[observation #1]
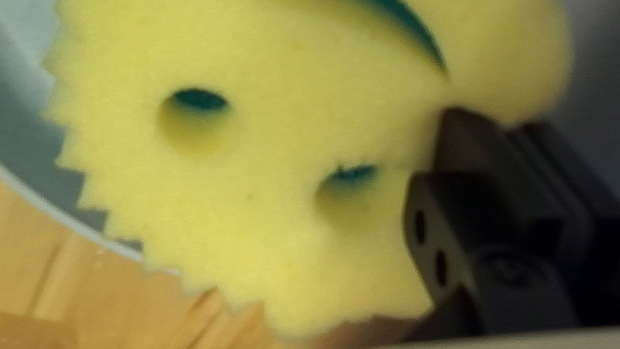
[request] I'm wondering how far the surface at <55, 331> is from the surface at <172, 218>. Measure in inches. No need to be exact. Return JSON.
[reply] {"answer_in": 4}
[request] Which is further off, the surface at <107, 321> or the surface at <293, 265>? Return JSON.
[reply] {"answer": "surface at <107, 321>"}
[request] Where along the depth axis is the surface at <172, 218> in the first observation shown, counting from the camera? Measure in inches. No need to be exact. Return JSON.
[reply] {"answer_in": 6}
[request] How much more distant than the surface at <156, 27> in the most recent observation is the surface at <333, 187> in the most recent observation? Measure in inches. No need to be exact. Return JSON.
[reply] {"answer_in": 1}
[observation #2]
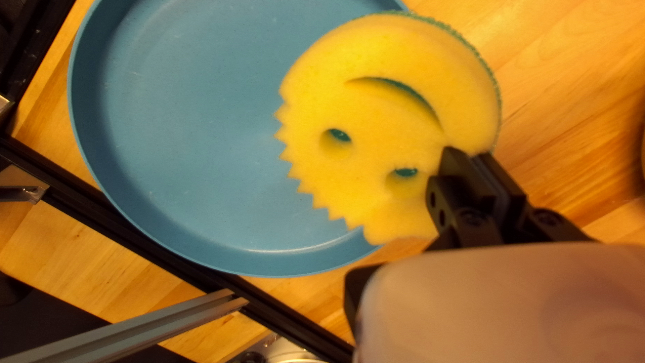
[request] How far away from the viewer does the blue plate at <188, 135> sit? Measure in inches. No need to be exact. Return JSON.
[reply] {"answer_in": 10}
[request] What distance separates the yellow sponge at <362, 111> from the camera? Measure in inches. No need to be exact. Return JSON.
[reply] {"answer_in": 5}
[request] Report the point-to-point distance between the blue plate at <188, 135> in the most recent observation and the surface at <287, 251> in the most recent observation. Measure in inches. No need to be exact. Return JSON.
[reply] {"answer_in": 5}
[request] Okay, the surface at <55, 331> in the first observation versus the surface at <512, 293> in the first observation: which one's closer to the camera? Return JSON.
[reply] {"answer": "surface at <512, 293> in the first observation"}
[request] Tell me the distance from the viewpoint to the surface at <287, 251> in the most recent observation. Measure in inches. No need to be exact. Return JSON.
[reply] {"answer_in": 12}
